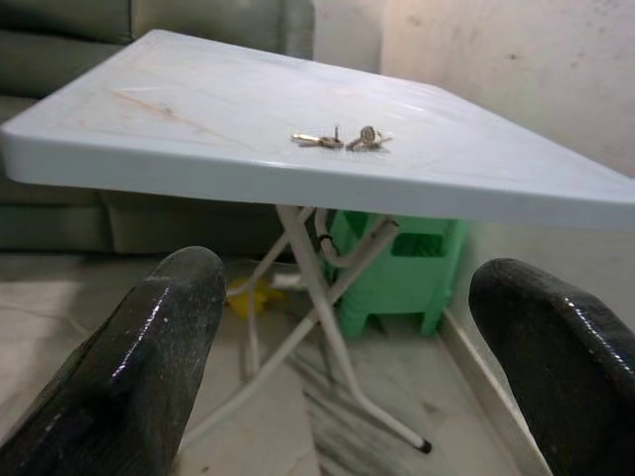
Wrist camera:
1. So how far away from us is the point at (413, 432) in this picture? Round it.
36 inches.
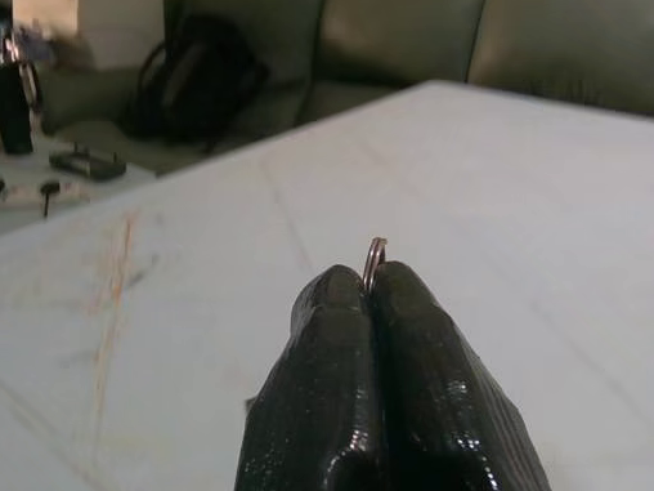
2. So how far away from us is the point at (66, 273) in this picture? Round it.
12 inches.
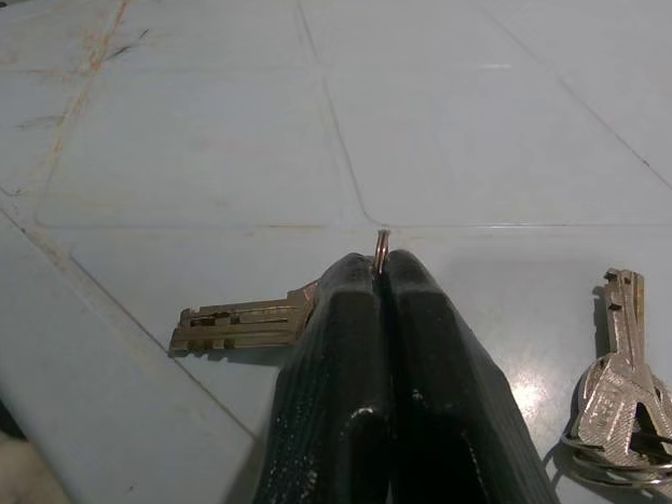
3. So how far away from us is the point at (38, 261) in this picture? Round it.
5 inches.
